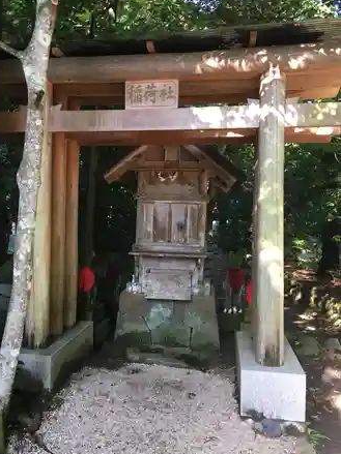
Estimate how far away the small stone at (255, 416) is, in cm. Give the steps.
Edges: (246, 412), (263, 419)
True size ≈ 18.5 cm
Size in pixels = √((263 - 246)² + (419 - 412)²) = 18 px
Focal length ≈ 440 px
Distance from the camera = focal length × true size / size in pixels = 440 × 18.5 / 18 = 452.2 cm
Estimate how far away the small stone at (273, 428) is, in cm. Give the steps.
Edges: (262, 429), (282, 429)
True size ≈ 19.6 cm
Size in pixels = 282 - 262 = 20 px
Distance from the camera = focal length × true size / size in pixels = 440 × 19.6 / 20 = 431.2 cm
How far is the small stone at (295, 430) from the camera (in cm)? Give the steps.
Edges: (282, 429), (306, 430)
True size ≈ 22.4 cm
Size in pixels = √((306 - 282)² + (430 - 429)²) = 24 px
Distance from the camera = focal length × true size / size in pixels = 440 × 22.4 / 24 = 410.7 cm
